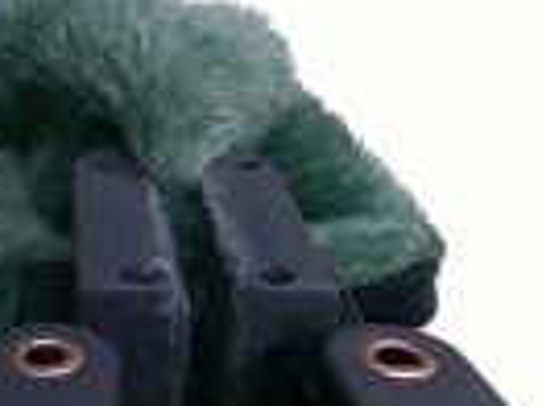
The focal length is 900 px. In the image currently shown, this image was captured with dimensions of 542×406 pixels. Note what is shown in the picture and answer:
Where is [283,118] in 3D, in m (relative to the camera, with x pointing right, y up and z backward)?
(0.001, 0.011, -0.122)

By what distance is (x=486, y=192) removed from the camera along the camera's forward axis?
0.42m

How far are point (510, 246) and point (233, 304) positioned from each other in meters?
0.34

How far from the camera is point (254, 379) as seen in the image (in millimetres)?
84

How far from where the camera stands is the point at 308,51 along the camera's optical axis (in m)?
0.43

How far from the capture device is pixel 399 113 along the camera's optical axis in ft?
1.40

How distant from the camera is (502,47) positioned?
496 mm

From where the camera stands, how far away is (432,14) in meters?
0.49

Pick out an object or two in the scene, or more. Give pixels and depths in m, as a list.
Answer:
- green plush cloth (39, 138): 0.124 m

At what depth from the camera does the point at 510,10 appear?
0.52m

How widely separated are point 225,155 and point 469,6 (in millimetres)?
423

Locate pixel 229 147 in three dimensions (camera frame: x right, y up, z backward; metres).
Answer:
(-0.006, 0.007, -0.113)

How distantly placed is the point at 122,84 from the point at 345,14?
13.99 inches

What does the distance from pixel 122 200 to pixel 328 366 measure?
3.1 centimetres

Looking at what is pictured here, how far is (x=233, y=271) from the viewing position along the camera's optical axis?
0.08 m
